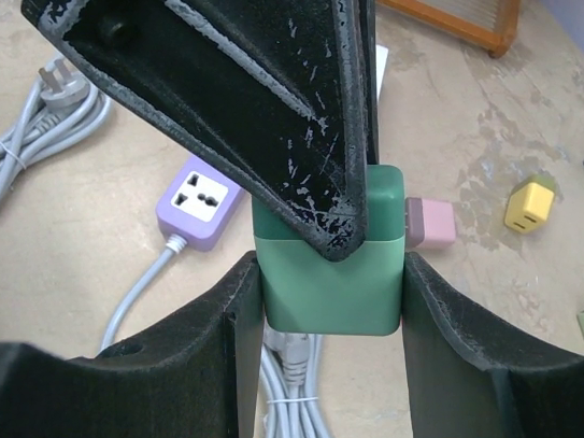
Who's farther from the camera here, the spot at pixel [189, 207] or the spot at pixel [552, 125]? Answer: the spot at pixel [552, 125]
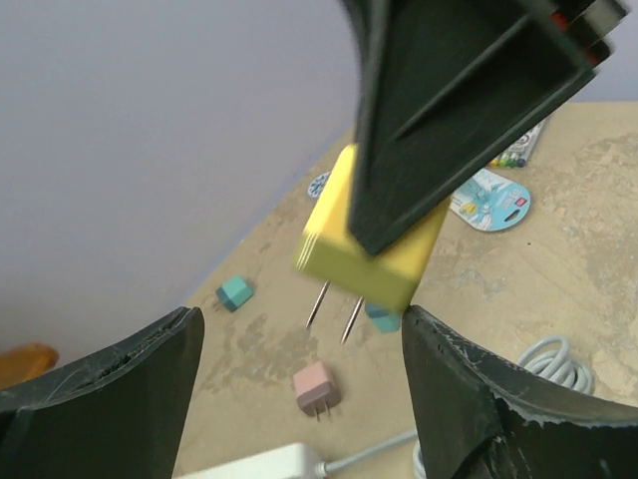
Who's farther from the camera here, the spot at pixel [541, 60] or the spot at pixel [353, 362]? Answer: the spot at pixel [353, 362]
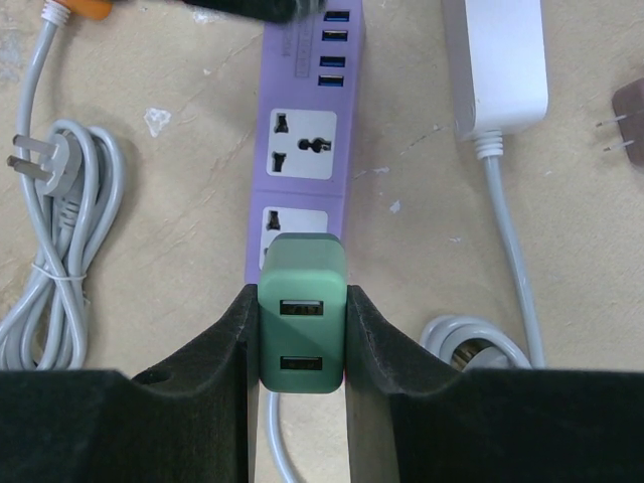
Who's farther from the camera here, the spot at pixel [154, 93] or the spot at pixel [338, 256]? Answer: the spot at pixel [154, 93]
